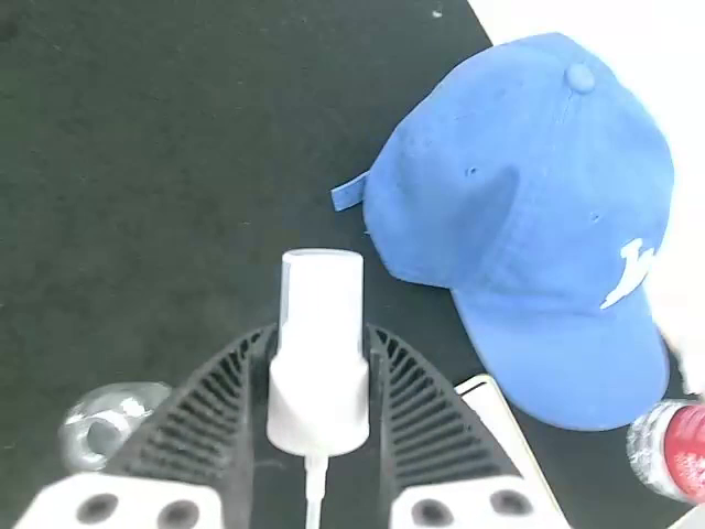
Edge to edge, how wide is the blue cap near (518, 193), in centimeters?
15.2 cm

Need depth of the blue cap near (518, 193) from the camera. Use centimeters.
25.2 cm

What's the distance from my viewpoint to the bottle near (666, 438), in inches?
12.3 in

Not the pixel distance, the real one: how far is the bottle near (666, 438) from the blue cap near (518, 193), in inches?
7.7 in

